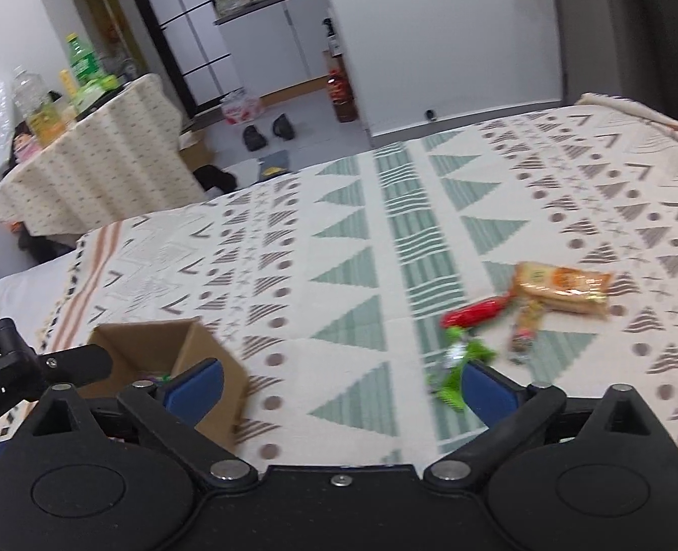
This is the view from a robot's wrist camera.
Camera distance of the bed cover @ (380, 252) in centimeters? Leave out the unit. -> 42.9
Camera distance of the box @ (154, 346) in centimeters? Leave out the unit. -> 32.0
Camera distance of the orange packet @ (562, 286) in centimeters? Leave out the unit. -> 28.8
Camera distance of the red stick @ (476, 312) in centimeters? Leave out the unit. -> 30.4
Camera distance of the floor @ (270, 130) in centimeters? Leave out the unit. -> 210.6
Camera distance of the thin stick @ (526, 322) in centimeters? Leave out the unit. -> 28.5
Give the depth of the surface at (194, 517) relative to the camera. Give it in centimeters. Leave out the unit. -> 4.5
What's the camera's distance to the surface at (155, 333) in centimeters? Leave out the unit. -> 30.2
